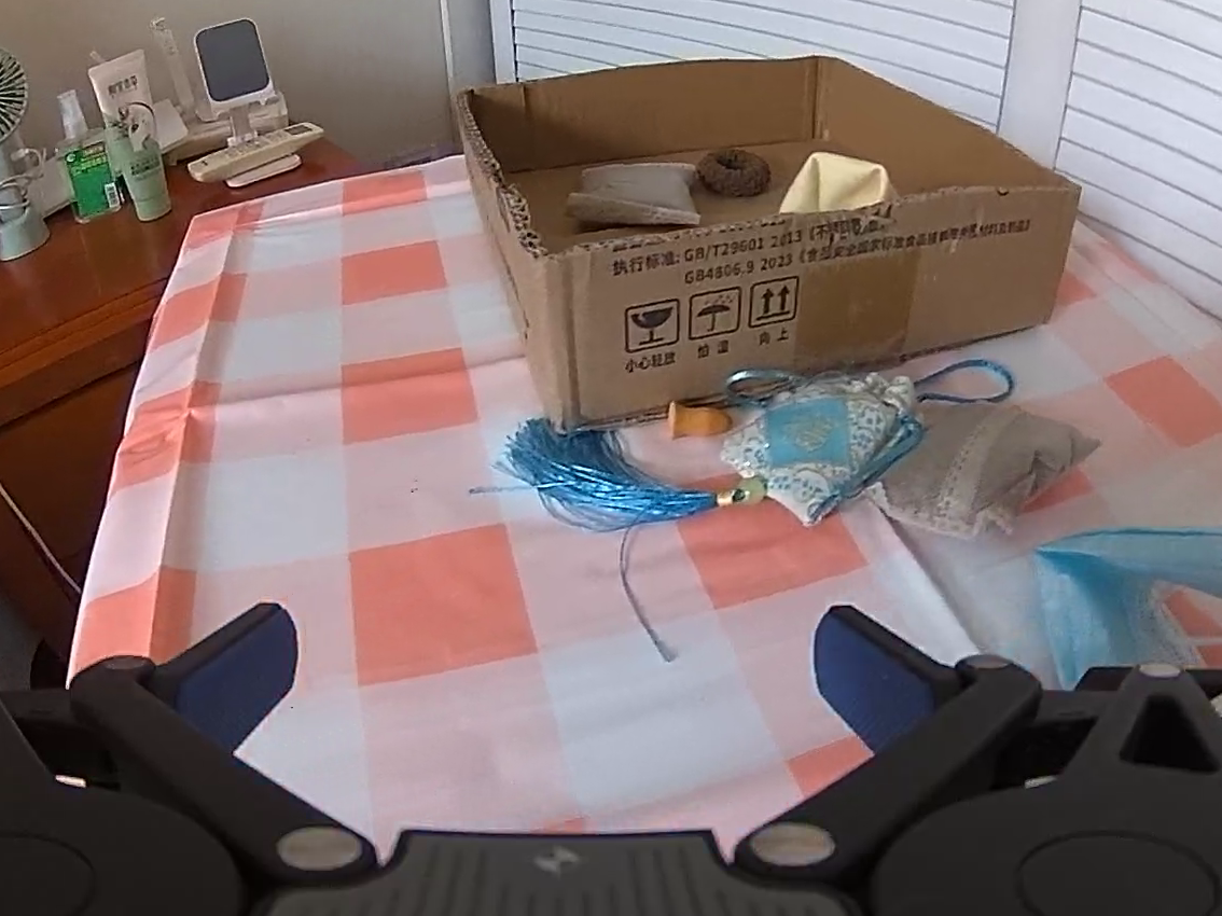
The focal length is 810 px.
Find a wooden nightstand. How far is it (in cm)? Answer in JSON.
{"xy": [25, 335], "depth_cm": 51.6}
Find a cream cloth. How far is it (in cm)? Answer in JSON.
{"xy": [838, 186], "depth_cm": 28.6}
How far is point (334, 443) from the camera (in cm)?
31.1
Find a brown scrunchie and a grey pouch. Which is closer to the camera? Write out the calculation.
Brown scrunchie: at (731, 169), depth ≈ 45.6 cm
Grey pouch: at (634, 195), depth ≈ 39.6 cm
Compare the depths: 39.6 < 45.6
Closer: grey pouch
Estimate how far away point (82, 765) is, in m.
0.079
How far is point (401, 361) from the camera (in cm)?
35.4
